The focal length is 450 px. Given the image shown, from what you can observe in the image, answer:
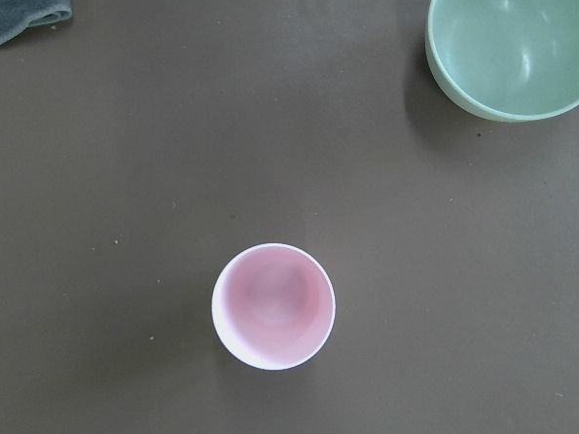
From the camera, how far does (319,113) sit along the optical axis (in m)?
0.369

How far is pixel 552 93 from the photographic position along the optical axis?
1.101 ft

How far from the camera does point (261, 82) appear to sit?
37.1 centimetres

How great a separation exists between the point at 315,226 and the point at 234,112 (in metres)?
0.115

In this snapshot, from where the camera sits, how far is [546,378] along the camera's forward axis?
356mm

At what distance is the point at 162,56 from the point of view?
0.372m

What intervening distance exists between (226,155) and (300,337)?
0.156 meters

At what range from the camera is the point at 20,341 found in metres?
0.358

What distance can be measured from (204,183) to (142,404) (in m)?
0.181

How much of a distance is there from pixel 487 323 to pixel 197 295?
23.2cm

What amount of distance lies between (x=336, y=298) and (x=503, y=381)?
0.483ft

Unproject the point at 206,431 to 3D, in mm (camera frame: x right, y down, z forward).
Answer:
(-65, 168, 353)

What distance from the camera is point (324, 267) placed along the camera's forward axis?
0.362 metres

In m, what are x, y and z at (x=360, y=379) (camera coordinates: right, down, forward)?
(0.056, 0.128, 0.356)

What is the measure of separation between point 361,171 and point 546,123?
0.520 feet

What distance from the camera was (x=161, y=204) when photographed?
0.364 metres

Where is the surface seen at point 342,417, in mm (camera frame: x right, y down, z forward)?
(41, 157, 354)

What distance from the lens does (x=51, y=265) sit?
0.361m
